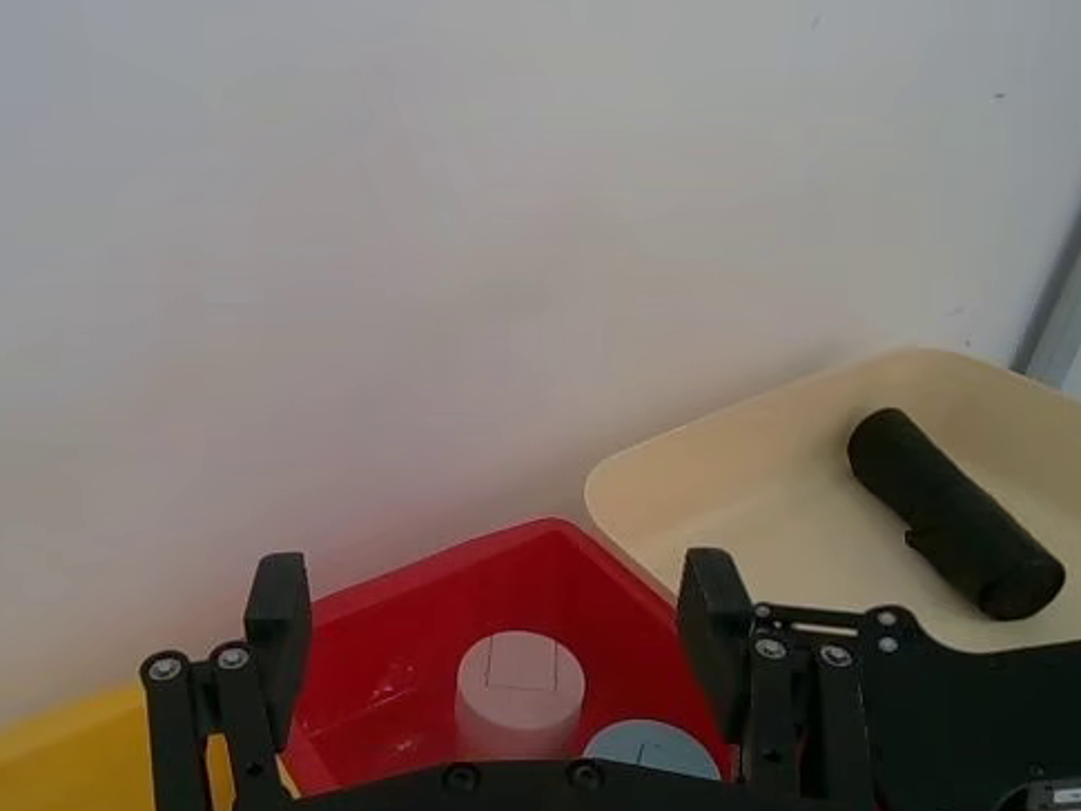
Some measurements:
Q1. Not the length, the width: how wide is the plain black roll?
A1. 2.2 inches

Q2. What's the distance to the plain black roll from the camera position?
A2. 20.8 inches

